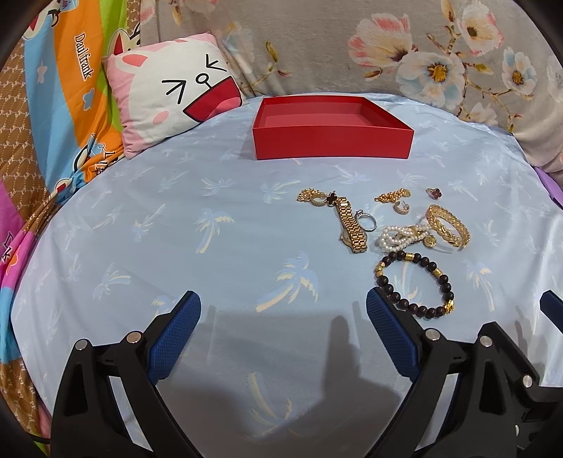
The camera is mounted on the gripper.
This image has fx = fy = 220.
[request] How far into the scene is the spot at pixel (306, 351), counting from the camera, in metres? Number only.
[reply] 0.117
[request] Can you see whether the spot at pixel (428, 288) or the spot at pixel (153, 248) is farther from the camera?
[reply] spot at pixel (153, 248)
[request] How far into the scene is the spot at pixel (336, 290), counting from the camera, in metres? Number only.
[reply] 0.147
